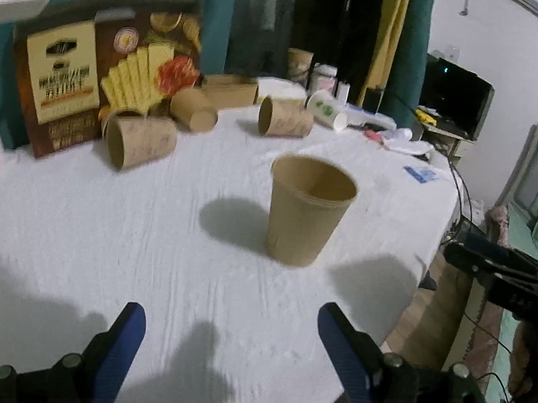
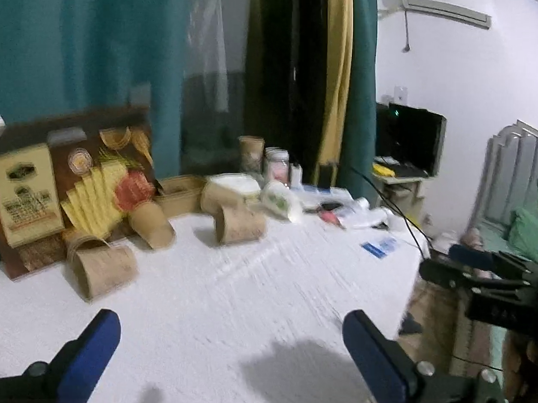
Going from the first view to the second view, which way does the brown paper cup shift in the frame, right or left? left
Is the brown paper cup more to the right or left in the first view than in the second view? right
